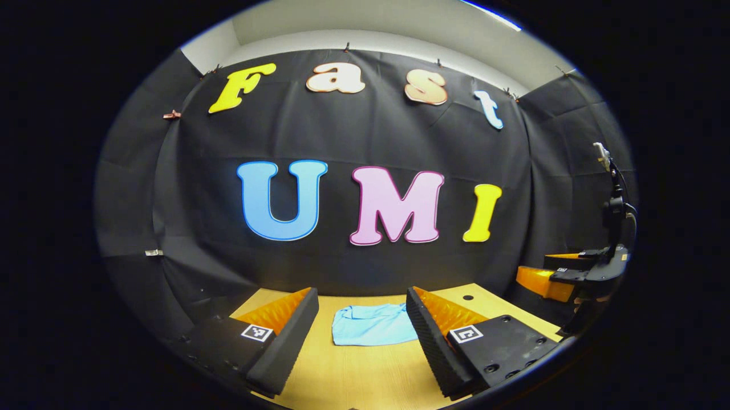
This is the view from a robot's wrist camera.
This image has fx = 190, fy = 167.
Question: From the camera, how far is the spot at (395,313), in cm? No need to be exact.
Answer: 59 cm

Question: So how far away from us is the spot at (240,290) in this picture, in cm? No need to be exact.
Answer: 64 cm

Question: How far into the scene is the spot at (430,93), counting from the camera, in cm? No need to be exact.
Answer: 61 cm

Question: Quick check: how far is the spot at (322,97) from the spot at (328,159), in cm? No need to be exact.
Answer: 30 cm

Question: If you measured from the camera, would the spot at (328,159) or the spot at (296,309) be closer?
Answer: the spot at (296,309)

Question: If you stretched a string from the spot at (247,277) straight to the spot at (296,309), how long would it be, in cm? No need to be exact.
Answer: 81 cm

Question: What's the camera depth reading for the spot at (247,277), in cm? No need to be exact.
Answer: 67 cm

